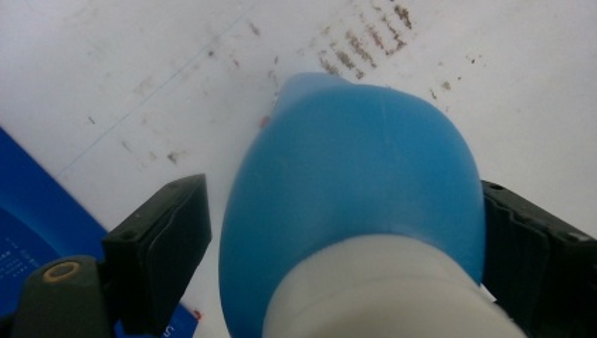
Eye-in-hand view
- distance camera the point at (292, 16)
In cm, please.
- 19.1 cm
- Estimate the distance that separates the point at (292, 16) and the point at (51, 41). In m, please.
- 0.153 m
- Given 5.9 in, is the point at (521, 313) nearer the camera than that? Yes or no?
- yes
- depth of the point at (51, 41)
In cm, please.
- 19.1 cm
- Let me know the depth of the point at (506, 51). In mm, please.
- 201 mm
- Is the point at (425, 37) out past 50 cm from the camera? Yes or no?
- no
